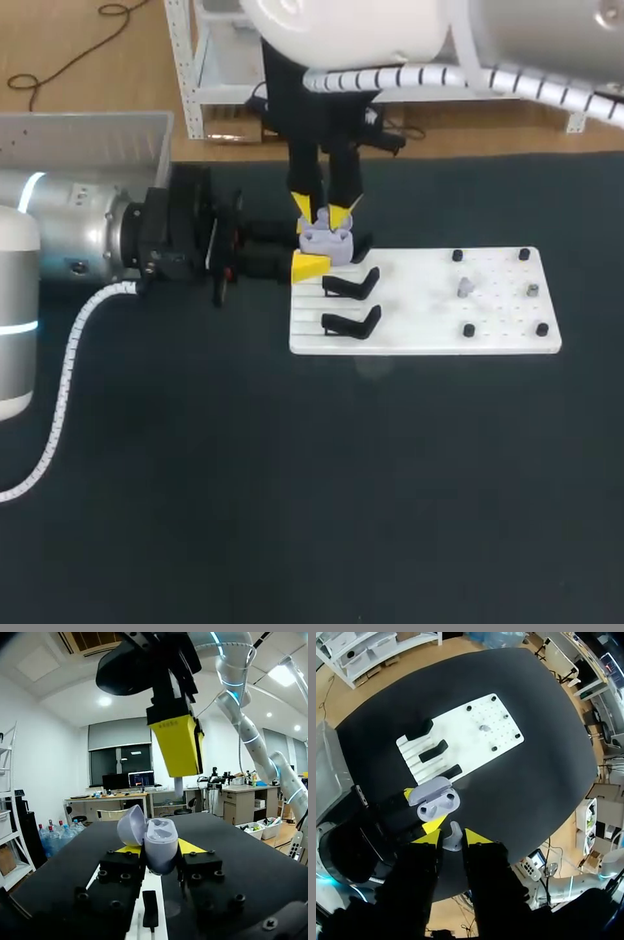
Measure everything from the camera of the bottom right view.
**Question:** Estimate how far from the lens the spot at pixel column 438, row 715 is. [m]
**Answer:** Approx. 0.298 metres.

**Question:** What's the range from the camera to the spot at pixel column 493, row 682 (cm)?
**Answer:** Approx. 31.4 centimetres.

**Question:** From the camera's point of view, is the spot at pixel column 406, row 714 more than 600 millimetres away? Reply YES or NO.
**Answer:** NO.

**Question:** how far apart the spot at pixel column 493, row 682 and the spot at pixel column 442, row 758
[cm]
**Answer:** Approx. 28.2 centimetres.

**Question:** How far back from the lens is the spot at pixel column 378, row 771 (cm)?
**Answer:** Approx. 28.2 centimetres.

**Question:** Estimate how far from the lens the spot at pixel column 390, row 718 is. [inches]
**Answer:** Approx. 10.9 inches.

